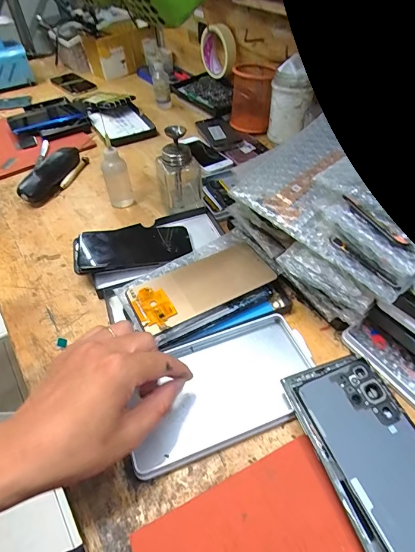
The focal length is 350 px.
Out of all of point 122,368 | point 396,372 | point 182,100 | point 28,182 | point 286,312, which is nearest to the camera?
point 122,368

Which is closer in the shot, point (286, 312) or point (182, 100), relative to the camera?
point (286, 312)

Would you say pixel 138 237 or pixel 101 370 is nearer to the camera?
pixel 101 370

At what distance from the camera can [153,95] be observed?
0.714 metres

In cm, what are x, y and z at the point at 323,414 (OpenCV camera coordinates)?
(9.6, 11.5, 28.8)

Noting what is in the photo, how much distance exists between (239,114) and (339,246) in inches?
17.29

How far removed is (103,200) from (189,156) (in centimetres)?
17.4

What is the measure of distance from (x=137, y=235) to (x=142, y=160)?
0.681 feet

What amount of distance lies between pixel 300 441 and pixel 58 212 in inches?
17.88

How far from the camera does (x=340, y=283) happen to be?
315mm

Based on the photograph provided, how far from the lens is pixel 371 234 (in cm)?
27.5

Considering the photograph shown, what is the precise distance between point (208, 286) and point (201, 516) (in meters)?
0.207

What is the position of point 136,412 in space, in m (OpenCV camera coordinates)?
(-0.052, 0.100, 0.254)

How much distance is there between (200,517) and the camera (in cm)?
26.0

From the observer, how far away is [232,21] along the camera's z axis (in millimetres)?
625

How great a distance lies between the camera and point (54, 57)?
0.866m

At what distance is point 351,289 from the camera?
0.311 metres

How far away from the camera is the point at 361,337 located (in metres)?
0.343

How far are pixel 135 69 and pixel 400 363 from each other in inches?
34.20

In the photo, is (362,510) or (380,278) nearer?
(362,510)

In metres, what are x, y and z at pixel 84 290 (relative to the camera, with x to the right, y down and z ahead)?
(-0.148, 0.018, 0.419)

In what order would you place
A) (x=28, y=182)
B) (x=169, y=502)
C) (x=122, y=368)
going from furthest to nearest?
(x=28, y=182) > (x=169, y=502) > (x=122, y=368)

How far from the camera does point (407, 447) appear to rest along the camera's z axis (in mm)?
269
